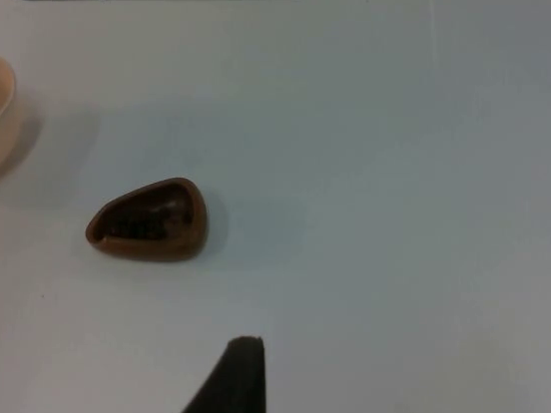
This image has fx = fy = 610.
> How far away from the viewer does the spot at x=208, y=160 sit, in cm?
around 55.4 cm
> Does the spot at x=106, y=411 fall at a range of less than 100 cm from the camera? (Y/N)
Y
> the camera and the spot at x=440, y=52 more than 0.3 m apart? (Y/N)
Y
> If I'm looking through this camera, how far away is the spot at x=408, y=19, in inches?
around 26.7 in
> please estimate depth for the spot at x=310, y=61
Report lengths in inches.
around 25.2 in
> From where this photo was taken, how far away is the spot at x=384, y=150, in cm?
around 54.7 cm
